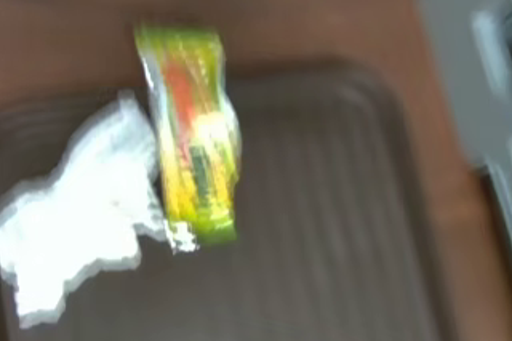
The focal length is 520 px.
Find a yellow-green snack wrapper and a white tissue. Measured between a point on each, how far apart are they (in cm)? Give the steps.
Yellow-green snack wrapper: at (181, 52), depth ≈ 32.9 cm
White tissue: at (68, 221), depth ≈ 30.1 cm
Gap across the image ≈ 12.2 cm
Depth gap = 32.9 - 30.1 = 2.8 cm
Straight-line distance = sqrt(gap across the image^2 + depth gap^2) = sqrt(12.2^2 + 2.8^2) = 12.5 cm
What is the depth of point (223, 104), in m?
0.348
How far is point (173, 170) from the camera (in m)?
0.327
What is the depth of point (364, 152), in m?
0.390
